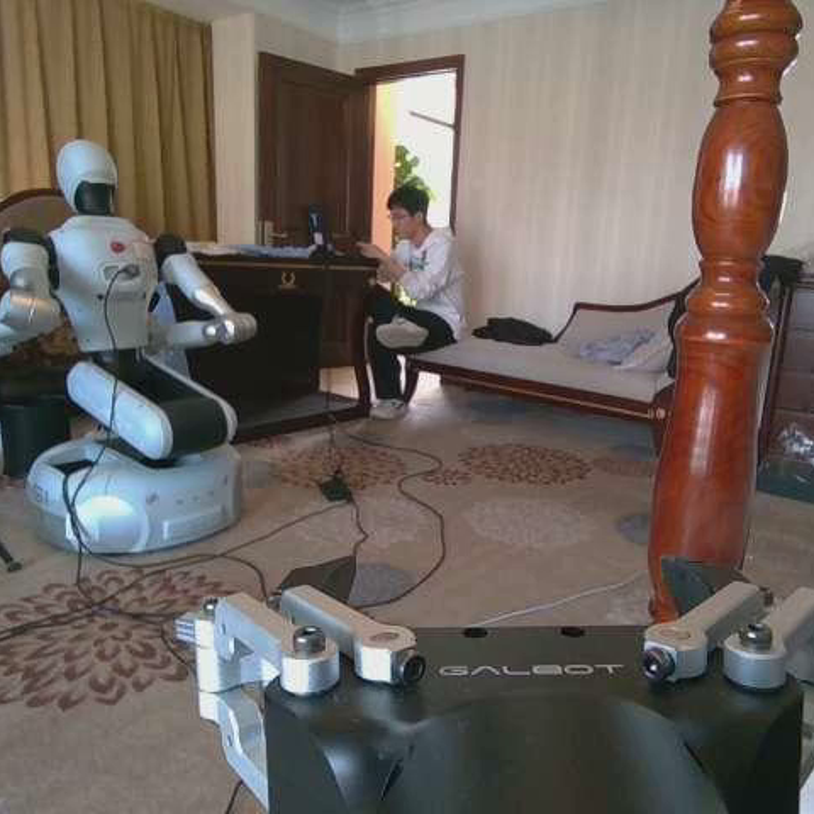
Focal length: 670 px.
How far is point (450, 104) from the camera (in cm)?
454.2
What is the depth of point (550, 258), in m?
4.078
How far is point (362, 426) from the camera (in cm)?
334.9
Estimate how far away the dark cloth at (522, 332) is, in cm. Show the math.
True span ≈ 42.8 cm
Edges: (485, 325), (553, 338)
Span in the image = √((553 − 485)² + (338 − 325)²) = 69 px
Distance = focal length × true span ÷ span in the image = 670 × 42.8 ÷ 69 = 415.6 cm
